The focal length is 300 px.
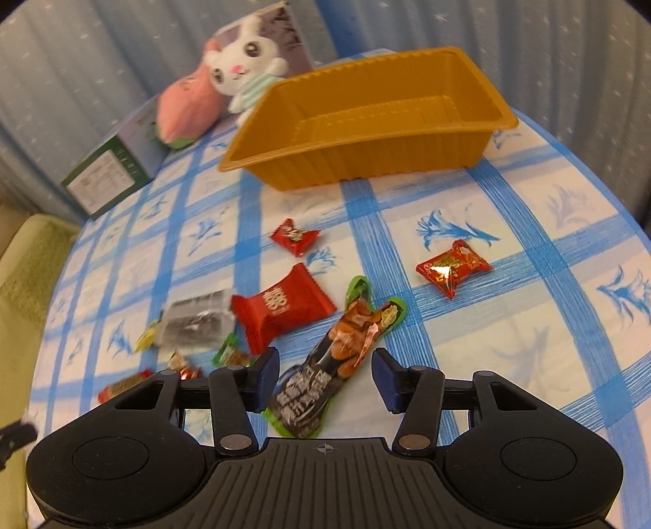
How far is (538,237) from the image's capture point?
192 mm

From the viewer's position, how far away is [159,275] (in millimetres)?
322

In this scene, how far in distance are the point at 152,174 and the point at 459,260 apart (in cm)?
56.4

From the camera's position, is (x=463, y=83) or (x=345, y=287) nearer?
(x=345, y=287)

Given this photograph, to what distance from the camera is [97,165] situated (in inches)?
17.36

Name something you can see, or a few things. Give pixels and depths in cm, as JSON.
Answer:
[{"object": "empty orange tray", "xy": [366, 118], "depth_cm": 35.0}, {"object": "long dark green-edged snack bar", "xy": [338, 360], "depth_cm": 17.5}, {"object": "small red candy", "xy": [295, 236], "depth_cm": 25.4}, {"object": "big red pack", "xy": [281, 305], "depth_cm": 20.8}, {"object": "grey pack", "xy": [197, 320], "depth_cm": 23.3}, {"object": "red-gold pack", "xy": [452, 267], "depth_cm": 18.9}]

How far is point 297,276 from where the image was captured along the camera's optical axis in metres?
0.226

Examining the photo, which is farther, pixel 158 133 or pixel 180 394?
pixel 158 133

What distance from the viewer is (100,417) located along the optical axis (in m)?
0.054

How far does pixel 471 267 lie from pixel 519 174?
5.16 inches

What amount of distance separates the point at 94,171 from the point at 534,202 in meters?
0.698

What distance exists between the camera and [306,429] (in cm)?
16.7

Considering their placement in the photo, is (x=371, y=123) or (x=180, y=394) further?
(x=371, y=123)

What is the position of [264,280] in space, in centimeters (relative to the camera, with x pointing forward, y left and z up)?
(26.2, 5.3, 0.1)

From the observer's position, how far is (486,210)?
0.223 meters

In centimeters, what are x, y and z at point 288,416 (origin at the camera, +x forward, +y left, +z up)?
(16.9, 2.2, -8.0)

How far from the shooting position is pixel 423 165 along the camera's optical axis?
0.845 ft

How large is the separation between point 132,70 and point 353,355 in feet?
3.175
